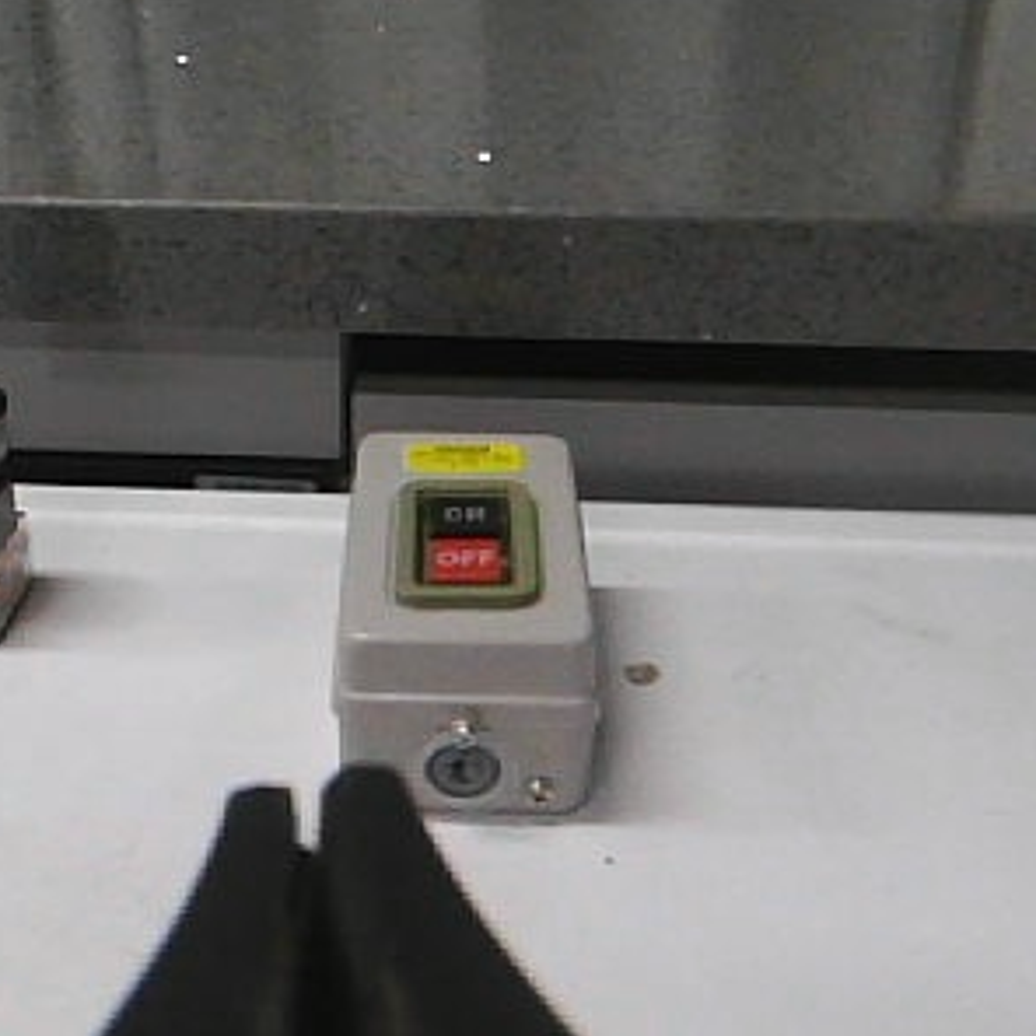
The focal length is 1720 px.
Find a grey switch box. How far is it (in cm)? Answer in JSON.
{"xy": [463, 635], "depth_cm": 37.5}
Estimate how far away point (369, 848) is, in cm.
10.0
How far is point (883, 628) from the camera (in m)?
0.464
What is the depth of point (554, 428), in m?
0.523
